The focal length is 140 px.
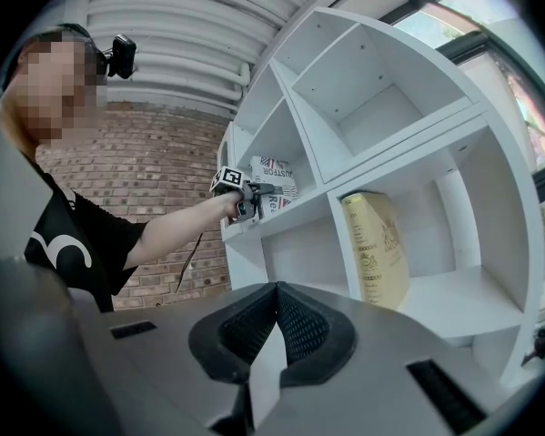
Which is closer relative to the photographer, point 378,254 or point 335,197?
point 378,254

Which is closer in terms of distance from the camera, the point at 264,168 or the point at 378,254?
the point at 378,254

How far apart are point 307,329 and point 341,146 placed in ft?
1.431

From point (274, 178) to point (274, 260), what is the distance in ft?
1.888

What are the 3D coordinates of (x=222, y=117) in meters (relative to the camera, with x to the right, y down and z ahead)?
(-0.521, -1.026, 1.186)

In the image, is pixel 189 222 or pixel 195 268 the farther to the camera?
pixel 195 268

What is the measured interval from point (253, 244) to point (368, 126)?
0.824 m

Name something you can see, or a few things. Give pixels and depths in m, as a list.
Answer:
- yellow book (381, 248): 0.182 m

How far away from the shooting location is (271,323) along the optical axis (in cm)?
9.7

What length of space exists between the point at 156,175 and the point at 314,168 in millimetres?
1005

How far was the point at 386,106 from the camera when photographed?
0.282 metres

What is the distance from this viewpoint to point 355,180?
0.632 ft

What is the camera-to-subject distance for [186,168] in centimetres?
87.8

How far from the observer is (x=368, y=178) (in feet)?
0.577

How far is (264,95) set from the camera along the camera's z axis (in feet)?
1.774

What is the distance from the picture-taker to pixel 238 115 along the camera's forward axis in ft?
2.097

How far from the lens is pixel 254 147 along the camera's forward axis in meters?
0.520

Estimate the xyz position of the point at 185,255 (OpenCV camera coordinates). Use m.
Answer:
(-0.526, 0.226, 0.742)
